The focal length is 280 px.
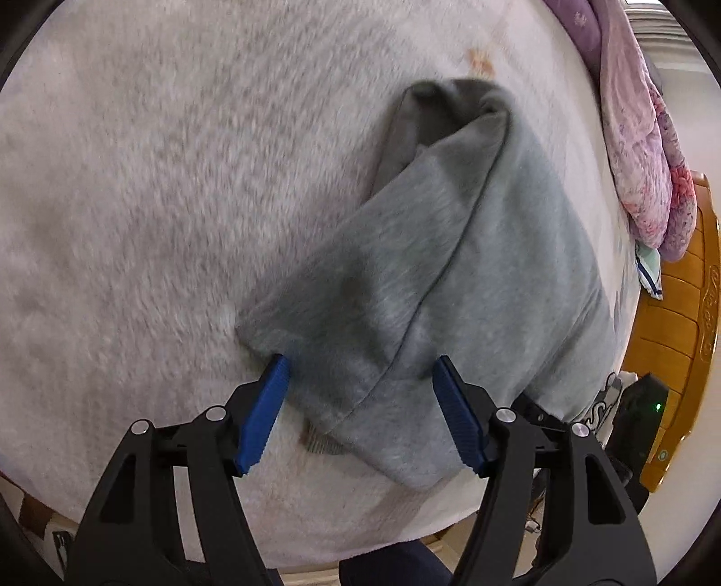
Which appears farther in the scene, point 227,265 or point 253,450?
point 227,265

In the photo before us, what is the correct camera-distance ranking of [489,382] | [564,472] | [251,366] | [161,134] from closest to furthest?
[564,472] < [161,134] < [251,366] < [489,382]

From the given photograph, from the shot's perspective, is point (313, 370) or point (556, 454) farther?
point (313, 370)

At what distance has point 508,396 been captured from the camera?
0.163 meters

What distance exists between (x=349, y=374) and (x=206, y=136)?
122mm

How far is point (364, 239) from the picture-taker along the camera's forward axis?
0.361ft

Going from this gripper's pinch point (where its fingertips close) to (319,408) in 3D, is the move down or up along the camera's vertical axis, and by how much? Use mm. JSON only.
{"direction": "down", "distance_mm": 23}

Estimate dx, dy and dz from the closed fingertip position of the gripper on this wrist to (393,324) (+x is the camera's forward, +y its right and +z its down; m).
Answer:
(-0.012, 0.014, -0.020)

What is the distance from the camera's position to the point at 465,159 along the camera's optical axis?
0.362 ft

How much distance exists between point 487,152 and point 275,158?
0.096m

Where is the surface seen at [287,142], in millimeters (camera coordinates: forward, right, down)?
(103, -31, -63)

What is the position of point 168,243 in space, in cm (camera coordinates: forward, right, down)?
(9.1, -7.7, -1.9)

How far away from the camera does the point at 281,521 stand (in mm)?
147

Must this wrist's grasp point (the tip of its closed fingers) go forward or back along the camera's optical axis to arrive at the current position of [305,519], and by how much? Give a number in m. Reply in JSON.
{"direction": "forward", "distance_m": 0.026}

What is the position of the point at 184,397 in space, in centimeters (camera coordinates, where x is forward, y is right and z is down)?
(10.5, -8.4, 5.1)

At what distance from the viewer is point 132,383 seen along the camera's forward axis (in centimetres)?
8.9

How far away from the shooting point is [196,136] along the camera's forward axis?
0.281 feet

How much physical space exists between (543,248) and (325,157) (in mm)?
135

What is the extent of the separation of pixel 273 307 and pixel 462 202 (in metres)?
0.095

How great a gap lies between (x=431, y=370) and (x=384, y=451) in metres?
0.058

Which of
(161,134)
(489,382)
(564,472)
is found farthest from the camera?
(489,382)

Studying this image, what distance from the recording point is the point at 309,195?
11.4 centimetres

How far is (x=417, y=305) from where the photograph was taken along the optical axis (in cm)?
12.1

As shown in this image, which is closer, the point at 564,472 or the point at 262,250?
the point at 564,472

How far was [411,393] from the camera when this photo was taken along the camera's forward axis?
5.33 inches

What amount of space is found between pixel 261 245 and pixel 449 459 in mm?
180

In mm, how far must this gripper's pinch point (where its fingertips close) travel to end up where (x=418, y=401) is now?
41
